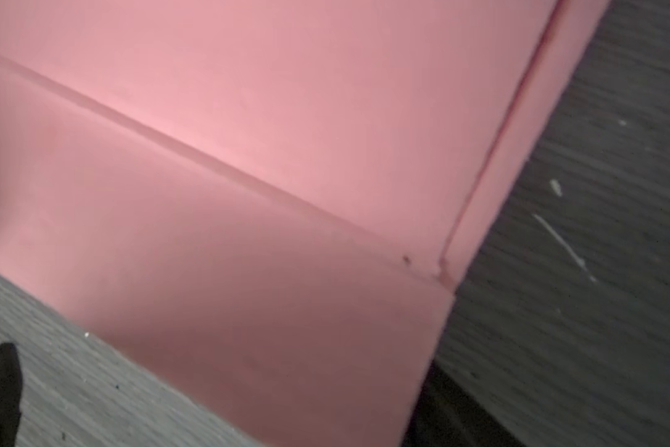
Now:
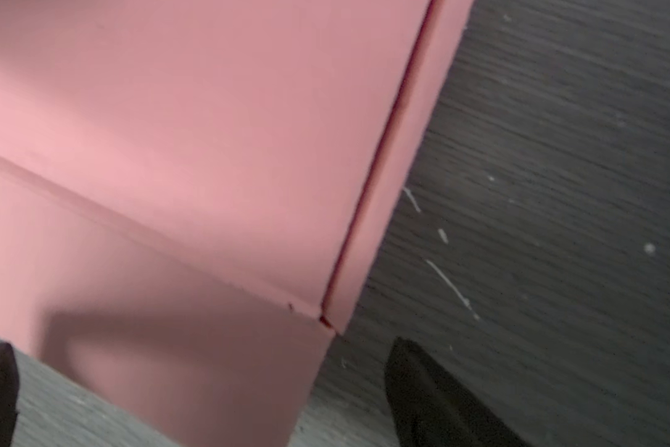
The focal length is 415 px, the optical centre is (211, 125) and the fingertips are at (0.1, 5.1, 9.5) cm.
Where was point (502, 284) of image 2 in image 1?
[628, 244]
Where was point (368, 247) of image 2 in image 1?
[492, 200]
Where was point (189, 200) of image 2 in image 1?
[289, 144]
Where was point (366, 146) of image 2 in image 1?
[505, 84]
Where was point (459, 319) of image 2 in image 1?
[570, 281]
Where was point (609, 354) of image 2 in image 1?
out of view
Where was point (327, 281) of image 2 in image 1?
[446, 237]
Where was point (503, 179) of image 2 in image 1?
[639, 123]
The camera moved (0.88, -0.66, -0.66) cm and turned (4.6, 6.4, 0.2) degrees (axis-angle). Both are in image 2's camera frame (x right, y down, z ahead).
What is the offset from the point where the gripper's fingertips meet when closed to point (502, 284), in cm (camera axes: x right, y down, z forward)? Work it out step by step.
In image 1: (628, 244)
Lens distortion: small
With the camera's turn undone = (628, 244) rotated by (-4.6, -6.4, -0.2) degrees = (553, 266)
Shift in x = 553 - 502 = 51 px
Pixels from centre = 553 - 211 = 342 px
Depth = (focal length * move right - pixels from centre * move ahead) / shift = (415 * 0.88 - 342 * (-0.66)) / 51 = (365.2 - (-225.72)) / 51 = 590.92 / 51 = 11.6 cm
Right of the camera ~ 8.2 cm
Down from the camera ~ 4.2 cm
From the fingertips = (right, down, depth) - fingertips = (8.2, 4.2, 11.6) - (0.1, 5.1, 9.5) = (8.1, -0.9, 2.1) cm
Between the fingers? no
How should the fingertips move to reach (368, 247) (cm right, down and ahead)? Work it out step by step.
In image 1: (492, 200)
Lens distortion: small
With the camera's turn undone = (492, 200) rotated by (-4.6, -6.4, -0.2) degrees = (433, 228)
Shift in x = 433 - 368 = 65 px
Pixels from centre = 433 - 211 = 222 px
Depth = (focal length * move right - pixels from centre * move ahead) / shift = (415 * 0.88 - 222 * (-0.66)) / 65 = (365.2 - (-146.52)) / 65 = 511.72 / 65 = 7.9 cm
Right of the camera = (x - centre x) * depth / focal length = (368 - 211) * 7.9 / 415 = 3.0 cm
Down from the camera = (y - centre y) * depth / focal length = (247 - 125) * 7.9 / 415 = 2.3 cm
From the fingertips = (right, down, depth) - fingertips = (3.0, 2.3, 7.9) - (0.1, 5.1, 9.5) = (2.9, -2.8, -1.6) cm
Between the fingers? no
